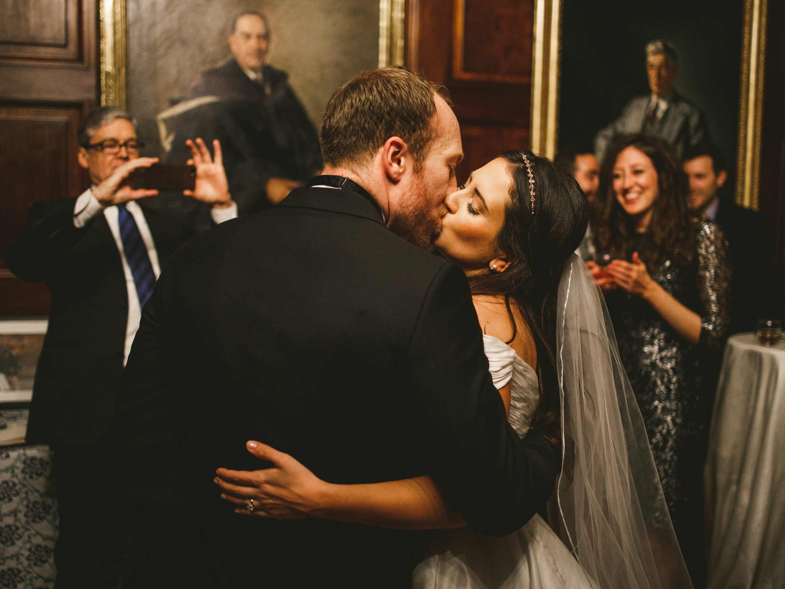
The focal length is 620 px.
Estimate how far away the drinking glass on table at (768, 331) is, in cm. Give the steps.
Edge pixels: (768, 317), (768, 346)
Actual size ≈ 12.6 cm
Size in pixels = 346 - 317 = 29 px
Depth = focal length · actual size / size in pixels = 620 · 12.6 / 29 = 269.4 cm
